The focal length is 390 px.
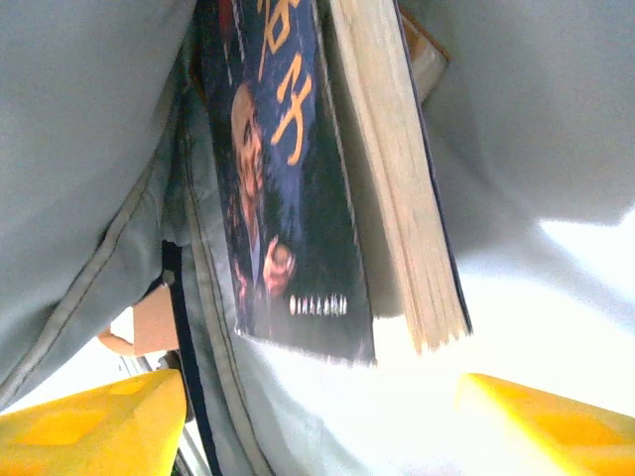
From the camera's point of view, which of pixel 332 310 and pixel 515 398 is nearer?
pixel 515 398

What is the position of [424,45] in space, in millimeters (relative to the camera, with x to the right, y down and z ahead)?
(38, -71, 139)

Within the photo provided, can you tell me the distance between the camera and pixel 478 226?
146 mm

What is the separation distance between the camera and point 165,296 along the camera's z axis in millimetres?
424

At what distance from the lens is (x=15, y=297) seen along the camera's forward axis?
173 mm

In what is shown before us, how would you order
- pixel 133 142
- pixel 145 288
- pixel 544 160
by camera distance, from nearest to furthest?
1. pixel 544 160
2. pixel 133 142
3. pixel 145 288

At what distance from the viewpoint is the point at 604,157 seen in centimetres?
11.3

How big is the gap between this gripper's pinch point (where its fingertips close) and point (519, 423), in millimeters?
44

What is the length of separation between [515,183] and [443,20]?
0.227 ft

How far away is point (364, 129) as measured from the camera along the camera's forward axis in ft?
0.308

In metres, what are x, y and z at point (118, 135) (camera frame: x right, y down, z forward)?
(-0.098, -0.052, 0.192)

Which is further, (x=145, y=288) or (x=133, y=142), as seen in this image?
(x=145, y=288)

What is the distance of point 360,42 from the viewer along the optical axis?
0.095 m

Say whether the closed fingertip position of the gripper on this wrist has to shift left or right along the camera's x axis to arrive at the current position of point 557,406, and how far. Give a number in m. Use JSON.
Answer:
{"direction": "right", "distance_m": 0.045}

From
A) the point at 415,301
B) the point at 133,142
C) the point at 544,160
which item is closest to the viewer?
the point at 415,301

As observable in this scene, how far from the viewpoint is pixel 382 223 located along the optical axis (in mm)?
96

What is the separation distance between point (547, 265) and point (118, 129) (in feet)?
0.639

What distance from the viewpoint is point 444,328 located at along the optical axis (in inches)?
3.78

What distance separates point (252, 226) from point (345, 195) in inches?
3.51

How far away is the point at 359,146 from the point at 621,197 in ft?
0.257

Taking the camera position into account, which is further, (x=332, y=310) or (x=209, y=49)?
(x=209, y=49)

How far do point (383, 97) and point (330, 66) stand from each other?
0.021 metres

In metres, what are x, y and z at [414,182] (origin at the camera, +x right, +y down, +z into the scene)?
(0.024, -0.014, 0.095)

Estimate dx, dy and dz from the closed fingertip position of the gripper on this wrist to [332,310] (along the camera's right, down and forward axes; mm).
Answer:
(4, -16, 21)

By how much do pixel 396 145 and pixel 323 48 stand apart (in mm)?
37

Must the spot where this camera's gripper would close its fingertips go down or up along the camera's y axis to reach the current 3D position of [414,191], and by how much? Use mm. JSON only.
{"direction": "up", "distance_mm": 48}

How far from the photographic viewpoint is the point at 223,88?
205 mm
